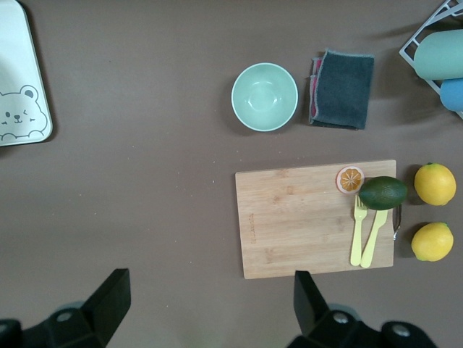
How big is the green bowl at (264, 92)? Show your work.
True span ~ 11.9 cm
Opposite edges: (240, 121), (288, 73)
Apparent span = sqrt((288 - 240)**2 + (121 - 73)**2) = 68 px
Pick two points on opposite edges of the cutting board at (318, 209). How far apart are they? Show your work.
True span ~ 23.5 cm
Opposite edges: (315, 166), (323, 272)
Apparent span = sqrt((323 - 315)**2 + (272 - 166)**2) = 106 px
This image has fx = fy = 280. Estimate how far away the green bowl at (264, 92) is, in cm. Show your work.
Depth = focal length * true span / apparent span = 280 * 11.9 / 68 = 49.0 cm
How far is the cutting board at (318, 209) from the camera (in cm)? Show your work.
Depth = focal length * true span / apparent span = 280 * 23.5 / 106 = 62.1 cm
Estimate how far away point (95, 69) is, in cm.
54.6
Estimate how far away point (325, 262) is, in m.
0.606
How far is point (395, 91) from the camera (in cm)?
55.1
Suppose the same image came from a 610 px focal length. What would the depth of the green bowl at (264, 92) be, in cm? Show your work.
Depth = focal length * true span / apparent span = 610 * 11.9 / 68 = 106.8 cm
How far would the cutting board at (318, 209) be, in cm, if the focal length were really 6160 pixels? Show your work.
Depth = focal length * true span / apparent span = 6160 * 23.5 / 106 = 1365.7 cm
